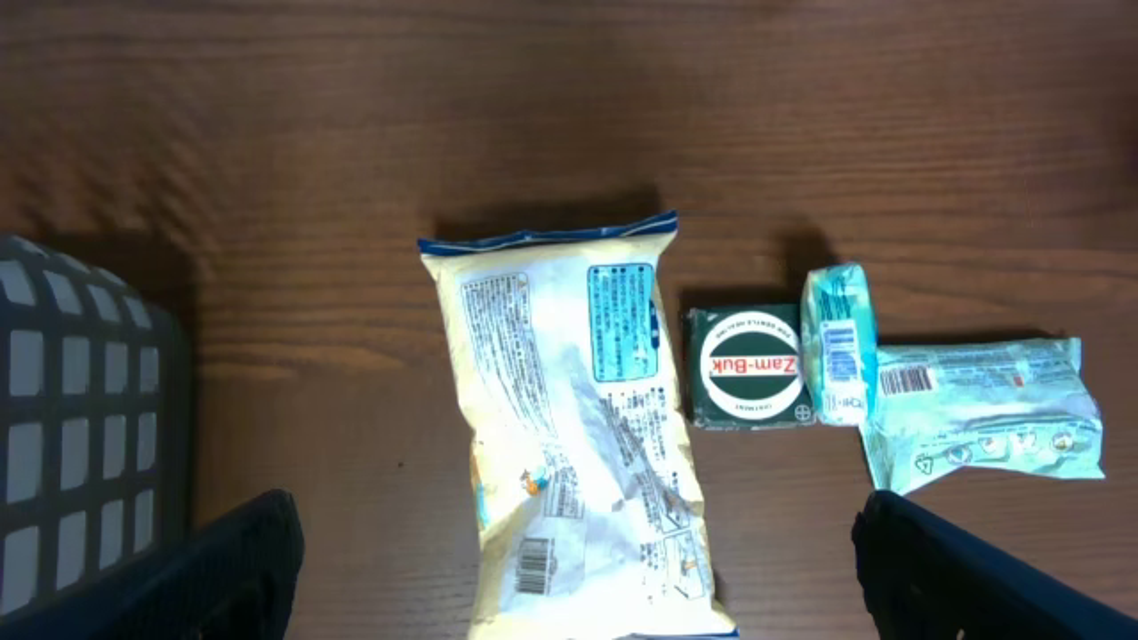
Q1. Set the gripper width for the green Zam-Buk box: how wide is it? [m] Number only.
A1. 0.056

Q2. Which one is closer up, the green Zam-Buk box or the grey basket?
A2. grey basket

